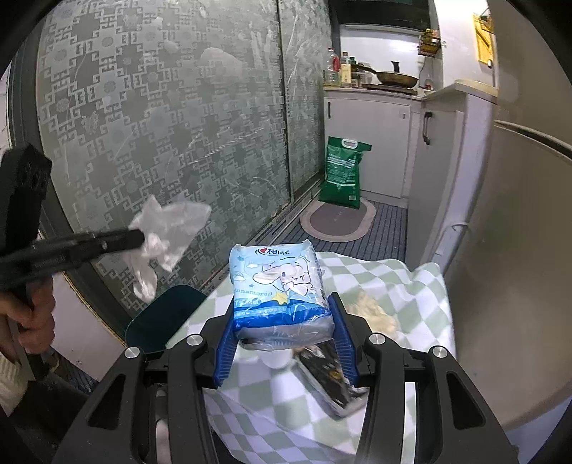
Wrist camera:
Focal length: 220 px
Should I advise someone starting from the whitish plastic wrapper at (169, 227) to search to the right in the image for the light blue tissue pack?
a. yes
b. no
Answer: a
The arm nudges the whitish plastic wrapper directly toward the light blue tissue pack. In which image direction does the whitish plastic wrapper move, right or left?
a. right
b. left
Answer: a
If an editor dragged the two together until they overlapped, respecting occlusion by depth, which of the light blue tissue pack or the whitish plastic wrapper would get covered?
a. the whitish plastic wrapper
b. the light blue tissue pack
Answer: a
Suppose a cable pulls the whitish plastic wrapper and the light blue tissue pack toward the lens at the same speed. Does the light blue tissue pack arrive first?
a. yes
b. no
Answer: a
